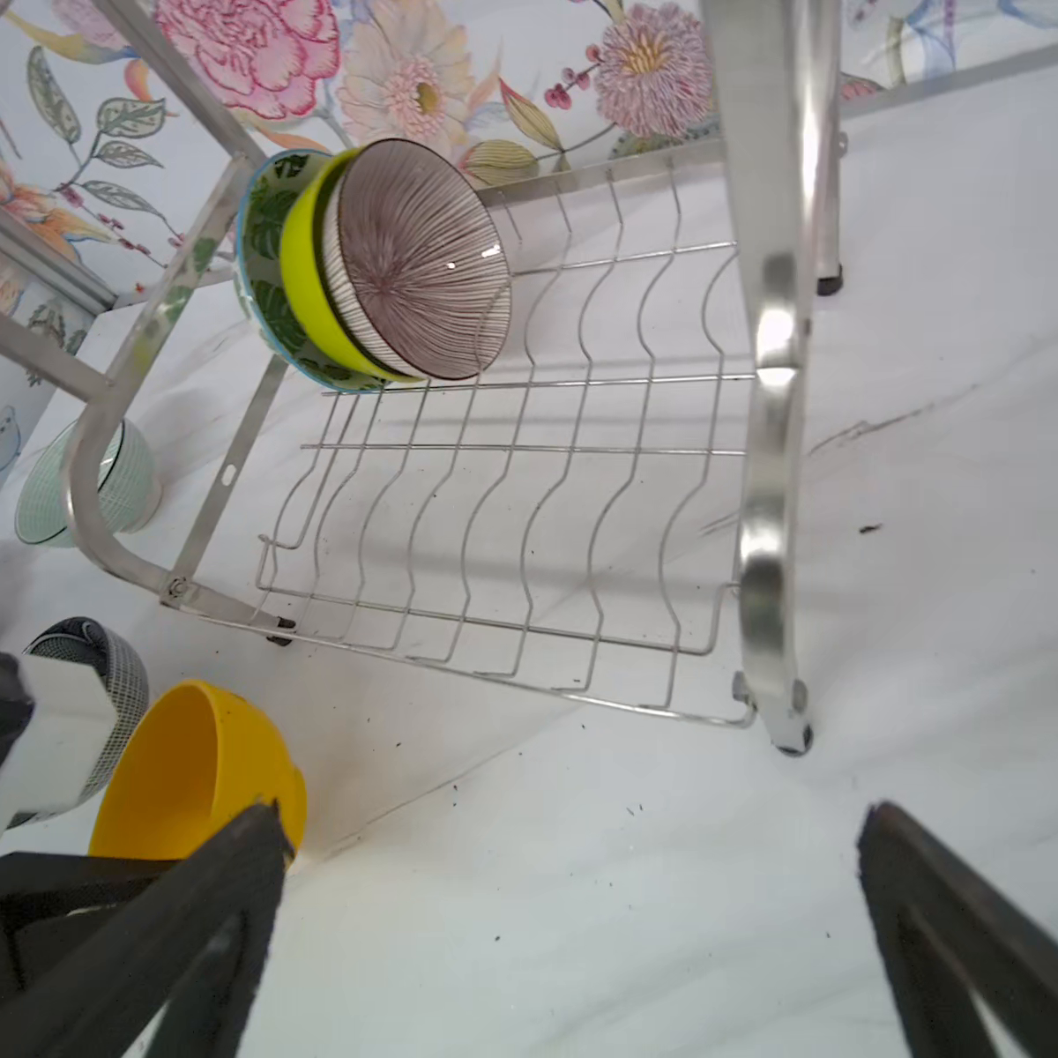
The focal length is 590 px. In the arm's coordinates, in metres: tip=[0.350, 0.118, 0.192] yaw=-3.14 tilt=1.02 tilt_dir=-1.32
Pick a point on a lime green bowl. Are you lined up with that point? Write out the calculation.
Lime green bowl: pixel (300, 244)
Going straight down, the gripper lands at: (726, 845)
Gap right in the image ~ -0.148 m
Gap up in the image ~ 0.240 m
Image right, in the arm's axes = (cos(yaw), sin(yaw)) = (cos(-3.14), sin(-3.14)) = (-1.000, -0.002)
Image up, in the arm's axes = (-sin(yaw), cos(yaw)) = (0.002, -1.000)
Move = gap right * image right + gap up * image up = -0.148 * (-1.000, -0.002) + 0.240 * (0.002, -1.000) = (0.148, -0.240) m
Goal = tip + move = (0.350, 0.118) + (0.148, -0.240) = (0.498, -0.122) m
Length of the move = sqrt(0.148**2 + (-0.240)**2) = 0.282 m
Lined up (within 0.02 m)? 0.282 >= 0.02, so no
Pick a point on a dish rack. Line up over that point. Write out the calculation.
Dish rack: pixel (652, 424)
Going straight down, the gripper lands at: (726, 845)
Gap right in the image ~ -0.013 m
Gap up in the image ~ 0.198 m
Image right, in the arm's axes = (cos(yaw), sin(yaw)) = (cos(-3.14), sin(-3.14)) = (-1.000, -0.002)
Image up, in the arm's axes = (-sin(yaw), cos(yaw)) = (0.002, -1.000)
Move = gap right * image right + gap up * image up = -0.013 * (-1.000, -0.002) + 0.198 * (0.002, -1.000) = (0.013, -0.198) m
Goal = tip + move = (0.350, 0.118) + (0.013, -0.198) = (0.363, -0.080) m
Length of the move = sqrt(0.013**2 + (-0.198)**2) = 0.198 m
Already lined up (within 0.02 m)? 0.198 >= 0.02, so no
